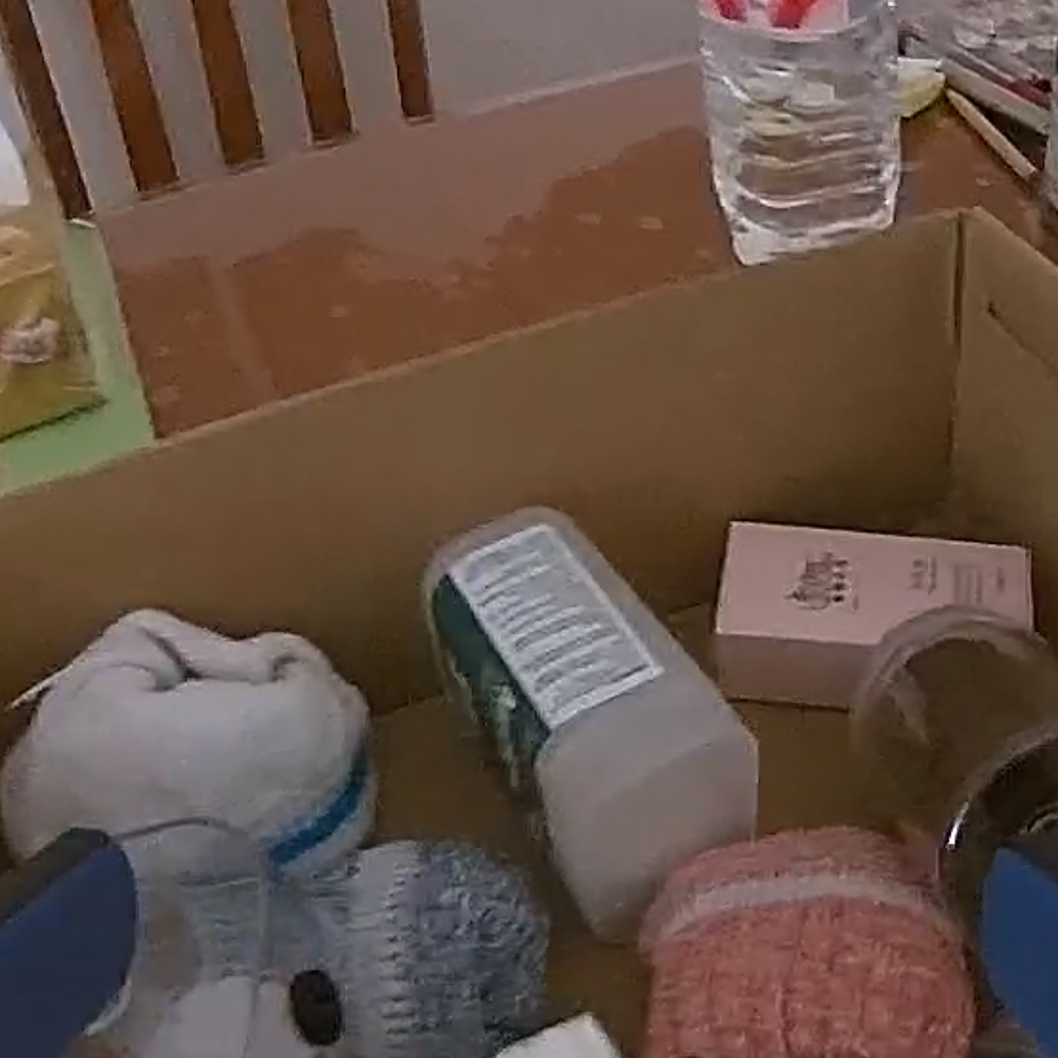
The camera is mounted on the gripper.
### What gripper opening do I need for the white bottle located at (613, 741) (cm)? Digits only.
4.9

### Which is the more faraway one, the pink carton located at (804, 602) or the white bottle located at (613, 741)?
pink carton

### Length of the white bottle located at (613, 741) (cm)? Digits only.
8.9

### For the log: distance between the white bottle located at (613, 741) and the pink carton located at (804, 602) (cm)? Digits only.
8.5

